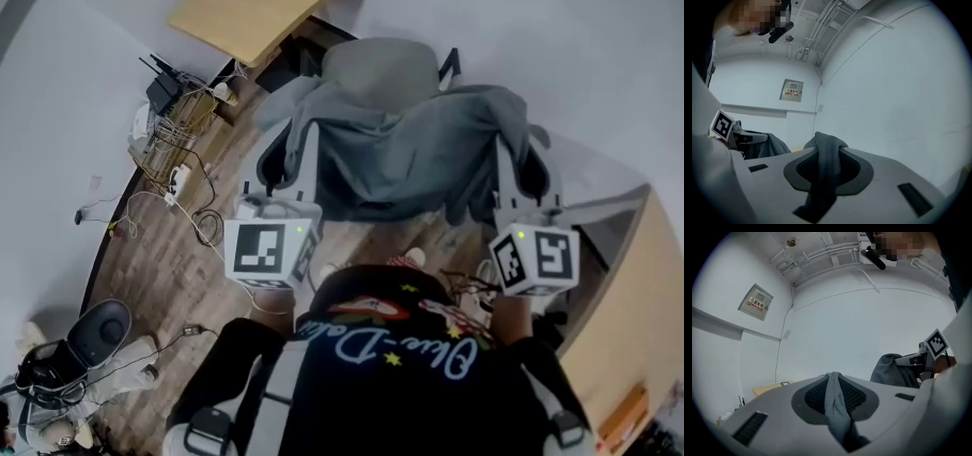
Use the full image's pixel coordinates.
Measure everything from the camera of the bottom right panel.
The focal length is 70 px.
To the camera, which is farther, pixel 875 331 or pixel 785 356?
pixel 785 356

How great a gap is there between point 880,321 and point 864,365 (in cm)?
57.4

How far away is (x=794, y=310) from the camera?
1.185 m

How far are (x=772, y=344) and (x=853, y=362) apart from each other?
1236 mm

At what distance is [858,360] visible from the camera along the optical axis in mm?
717

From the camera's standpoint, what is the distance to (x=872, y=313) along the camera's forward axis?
74.6 centimetres

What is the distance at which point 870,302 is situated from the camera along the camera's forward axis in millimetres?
775

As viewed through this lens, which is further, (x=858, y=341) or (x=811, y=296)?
(x=811, y=296)

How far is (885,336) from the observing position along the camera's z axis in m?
0.662

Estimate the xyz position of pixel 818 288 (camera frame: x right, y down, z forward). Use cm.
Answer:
(-28.5, -114.8, 110.6)

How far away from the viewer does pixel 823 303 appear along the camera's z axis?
3.238 ft

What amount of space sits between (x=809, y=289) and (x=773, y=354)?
1497 mm

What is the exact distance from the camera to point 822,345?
34.32 inches

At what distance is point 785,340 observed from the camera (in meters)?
1.096

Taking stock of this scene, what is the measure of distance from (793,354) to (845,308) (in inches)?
41.99

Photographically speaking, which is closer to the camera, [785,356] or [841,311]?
[841,311]

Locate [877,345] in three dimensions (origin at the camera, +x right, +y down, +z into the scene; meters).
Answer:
(0.523, 0.014, 0.678)

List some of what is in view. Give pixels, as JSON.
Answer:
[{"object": "grey cloth", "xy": [836, 406]}]
